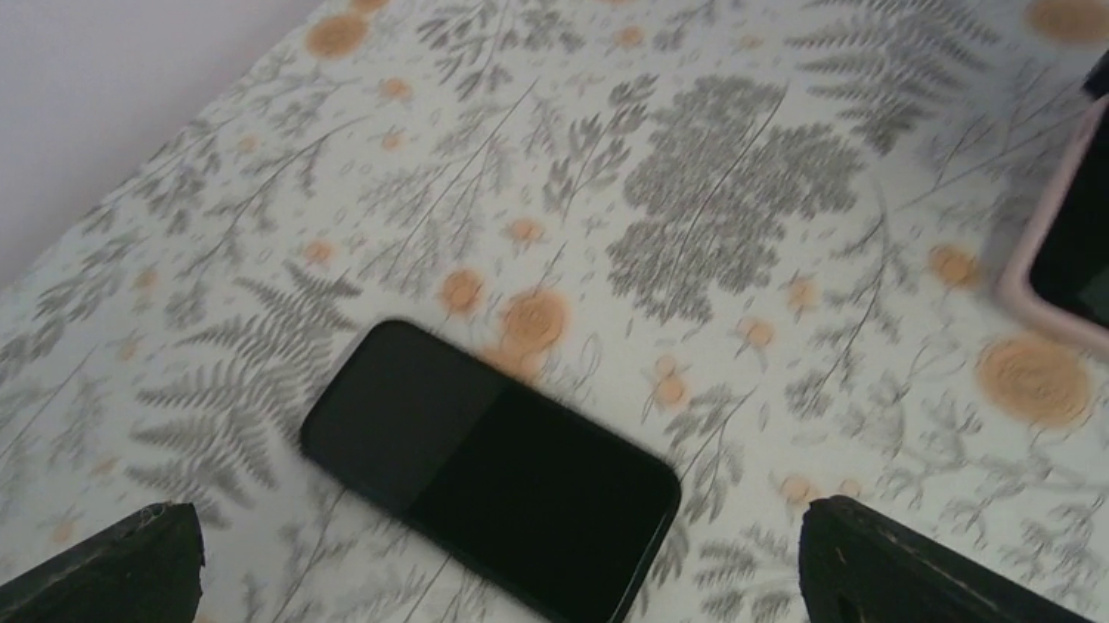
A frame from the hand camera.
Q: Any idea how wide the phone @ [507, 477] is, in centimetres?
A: 7.2 cm
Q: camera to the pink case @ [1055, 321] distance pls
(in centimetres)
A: 26.2 cm
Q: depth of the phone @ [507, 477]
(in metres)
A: 0.257 m
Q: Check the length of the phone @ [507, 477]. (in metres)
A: 0.152 m
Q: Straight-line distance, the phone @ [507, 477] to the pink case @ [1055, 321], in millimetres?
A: 236 mm
